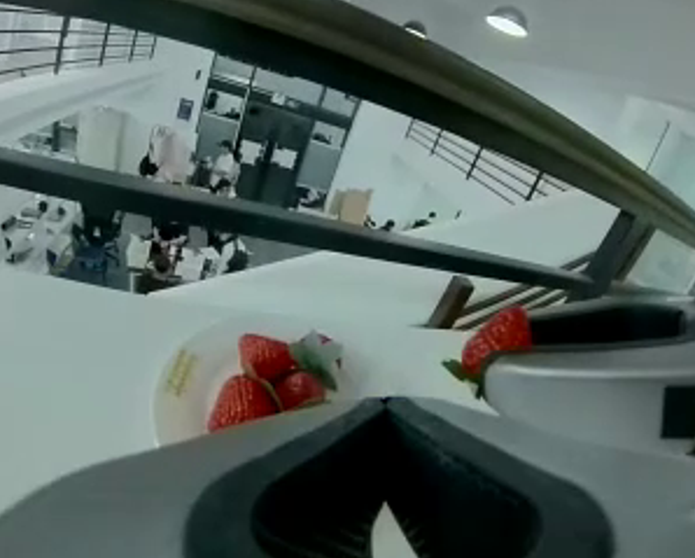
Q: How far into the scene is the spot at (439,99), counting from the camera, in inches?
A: 13.2
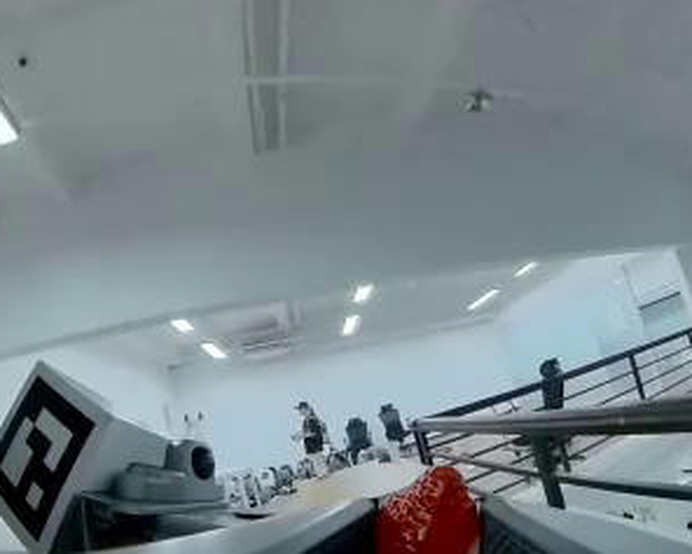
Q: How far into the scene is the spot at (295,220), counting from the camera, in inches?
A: 115.6
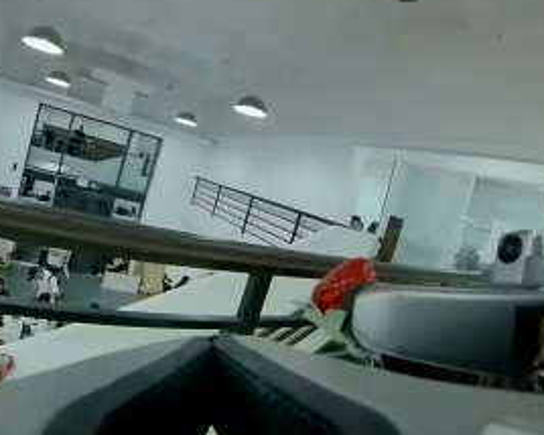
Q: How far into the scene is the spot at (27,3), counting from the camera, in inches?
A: 140.4
